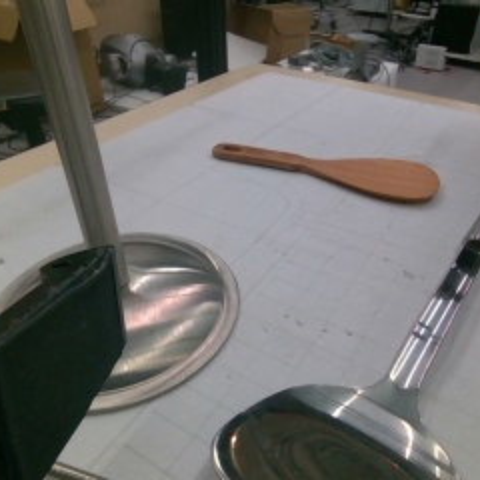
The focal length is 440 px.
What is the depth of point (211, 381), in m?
0.23
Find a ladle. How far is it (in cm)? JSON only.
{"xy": [325, 433], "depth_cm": 19.0}
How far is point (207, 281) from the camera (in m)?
0.28
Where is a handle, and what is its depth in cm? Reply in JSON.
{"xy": [409, 373], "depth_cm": 23.7}
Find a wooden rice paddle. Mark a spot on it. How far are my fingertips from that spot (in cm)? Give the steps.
Where the fingertips would meet: at (323, 268), depth ~ 11.4 cm
Wooden rice paddle: at (399, 181), depth ~ 40.1 cm
Ahead = object depth - fingertip depth = 40.1 - 11.4 = 28.7 cm
Right of the fingertips ~ 9.4 cm
Down from the fingertips ~ -6.2 cm
Straight-line distance = sqrt(ahead**2 + right**2 + down**2) = sqrt(28.7**2 + 9.4**2 + (-6.2)**2) = 30.8 cm
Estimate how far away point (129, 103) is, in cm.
226.3
